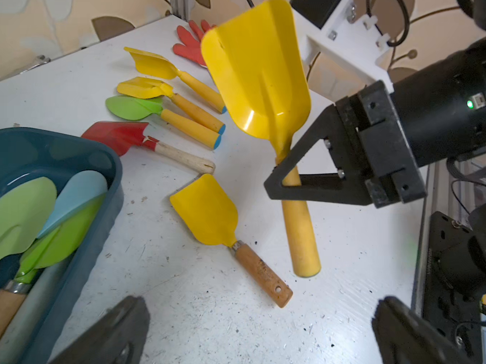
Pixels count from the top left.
> What's the distance from the claw tips to the yellow handle near (x=301, y=238), in inches? A rough figure will do.
4 in
> With 3.5 in more along my pointing direction, would I still be short of the dark teal-blue plastic storage box near (x=108, y=199)?
yes
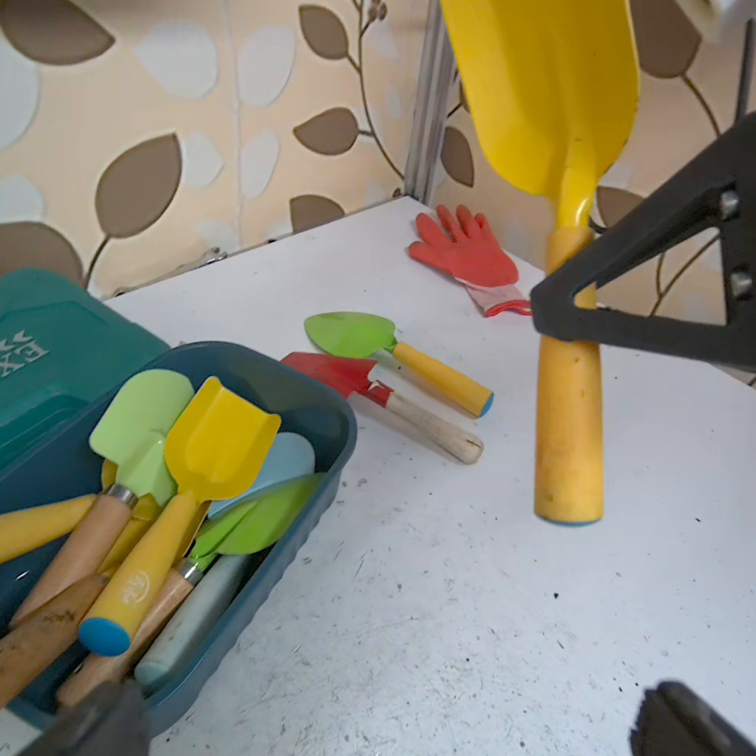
> What's the distance from the claw tips to the storage box near (x=341, y=442), in inches? A rough figure will do.
11 in
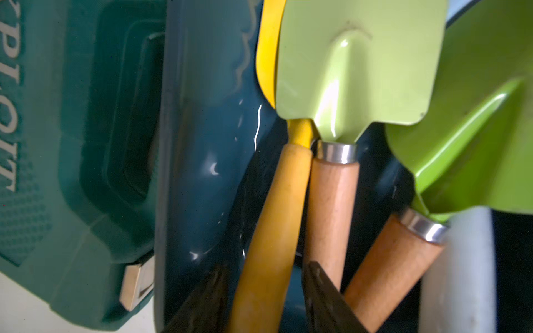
> What's the distance from the claw tips to the pale green shovel near (x=360, y=72), in inches? A rough figure will do.
4 in
